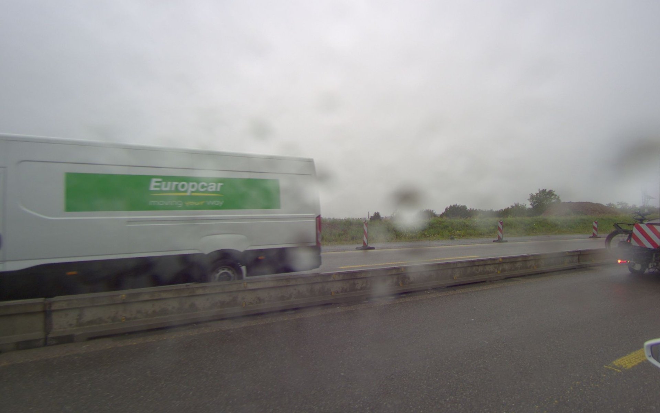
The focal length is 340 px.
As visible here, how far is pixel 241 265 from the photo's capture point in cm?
608

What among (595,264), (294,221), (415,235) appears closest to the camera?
(294,221)

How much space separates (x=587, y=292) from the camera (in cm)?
772

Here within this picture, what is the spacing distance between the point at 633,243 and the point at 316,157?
709 cm

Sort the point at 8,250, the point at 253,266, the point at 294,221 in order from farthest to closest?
1. the point at 294,221
2. the point at 253,266
3. the point at 8,250

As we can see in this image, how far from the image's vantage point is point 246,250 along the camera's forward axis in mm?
6132

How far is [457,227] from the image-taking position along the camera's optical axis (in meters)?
29.6

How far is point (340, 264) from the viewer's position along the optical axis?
23.3ft

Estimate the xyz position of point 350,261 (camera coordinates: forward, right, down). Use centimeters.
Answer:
(712, 38, 106)

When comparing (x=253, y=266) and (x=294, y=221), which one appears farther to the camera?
(x=294, y=221)

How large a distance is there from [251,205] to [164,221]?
1.46 meters

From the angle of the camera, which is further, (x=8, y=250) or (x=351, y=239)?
(x=351, y=239)

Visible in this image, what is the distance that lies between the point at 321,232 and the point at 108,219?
367cm

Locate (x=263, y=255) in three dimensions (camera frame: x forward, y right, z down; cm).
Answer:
(630, -129, 84)

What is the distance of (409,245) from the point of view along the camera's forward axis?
52.1ft

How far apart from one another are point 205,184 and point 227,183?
37cm

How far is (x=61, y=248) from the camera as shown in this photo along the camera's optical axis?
4.82 m

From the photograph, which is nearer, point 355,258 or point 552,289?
point 355,258

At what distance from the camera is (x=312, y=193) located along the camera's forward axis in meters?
6.90

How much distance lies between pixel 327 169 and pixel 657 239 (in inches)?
279

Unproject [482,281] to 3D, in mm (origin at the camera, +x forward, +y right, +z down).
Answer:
(7727, 3433, 1579)

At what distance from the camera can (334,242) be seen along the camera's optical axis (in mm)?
7111

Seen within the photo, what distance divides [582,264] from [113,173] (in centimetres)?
972
